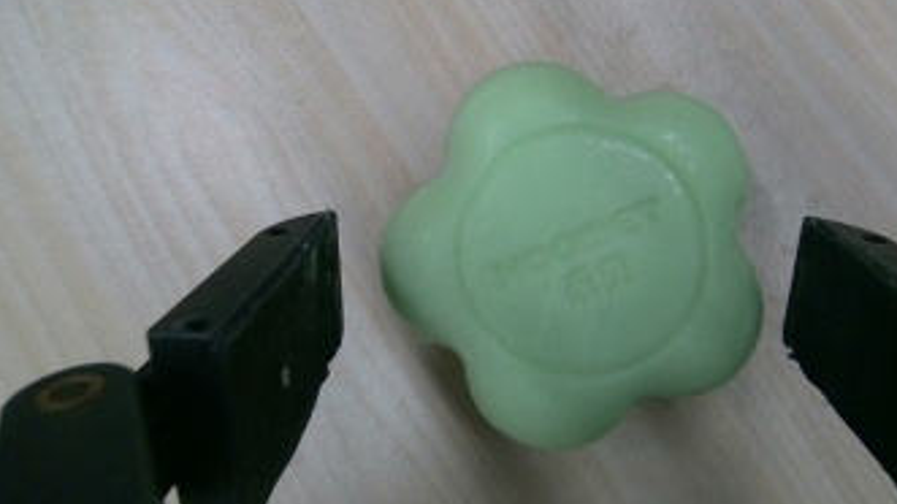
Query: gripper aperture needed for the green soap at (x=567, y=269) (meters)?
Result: My estimate is 0.061 m.
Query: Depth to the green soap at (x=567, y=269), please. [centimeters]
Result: Approximately 9.1 cm.
